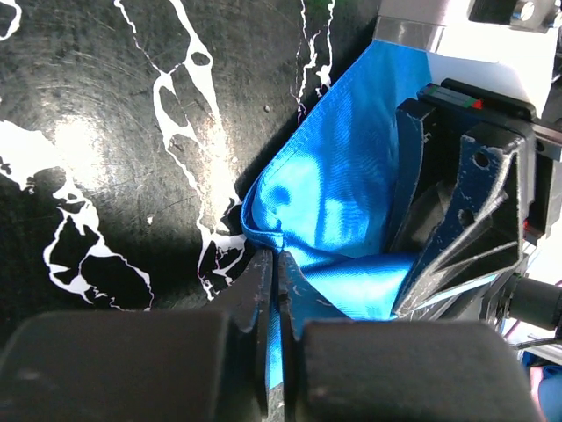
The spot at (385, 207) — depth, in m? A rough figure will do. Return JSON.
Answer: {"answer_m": 0.20}
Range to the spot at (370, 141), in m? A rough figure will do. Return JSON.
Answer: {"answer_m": 0.19}
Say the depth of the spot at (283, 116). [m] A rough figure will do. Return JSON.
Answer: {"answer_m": 0.15}
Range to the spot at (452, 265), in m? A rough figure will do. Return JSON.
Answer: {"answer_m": 0.19}
